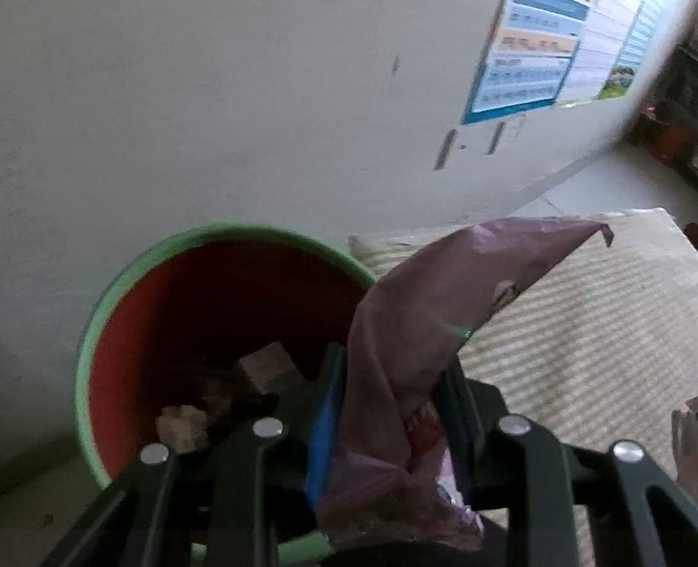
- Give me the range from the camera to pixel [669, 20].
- About 92.5 cm
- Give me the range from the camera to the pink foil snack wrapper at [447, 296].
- About 10.9 cm
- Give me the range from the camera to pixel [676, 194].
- About 149.6 cm
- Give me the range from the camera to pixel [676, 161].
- About 167.4 cm
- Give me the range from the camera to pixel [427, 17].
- About 40.2 cm
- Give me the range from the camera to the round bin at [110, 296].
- About 25.2 cm
